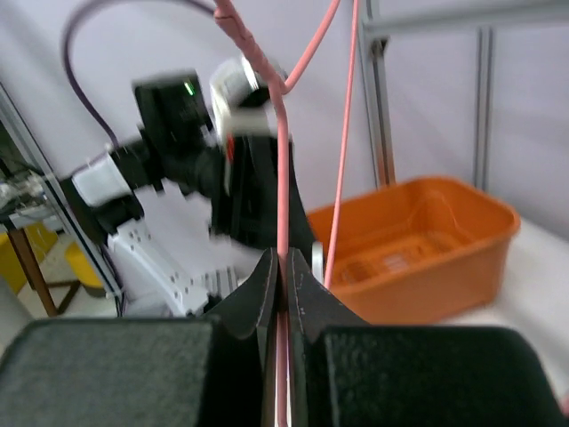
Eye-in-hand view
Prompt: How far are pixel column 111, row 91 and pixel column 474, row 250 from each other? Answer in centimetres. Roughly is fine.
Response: about 71 centimetres

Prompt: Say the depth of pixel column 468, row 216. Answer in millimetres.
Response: about 703 millimetres

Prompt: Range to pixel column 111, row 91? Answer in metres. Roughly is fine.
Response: about 0.68 metres

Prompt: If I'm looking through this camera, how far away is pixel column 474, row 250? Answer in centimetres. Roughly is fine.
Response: about 53 centimetres

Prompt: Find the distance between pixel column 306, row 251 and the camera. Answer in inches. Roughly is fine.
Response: about 11 inches

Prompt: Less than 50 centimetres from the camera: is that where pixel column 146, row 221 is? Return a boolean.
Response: false

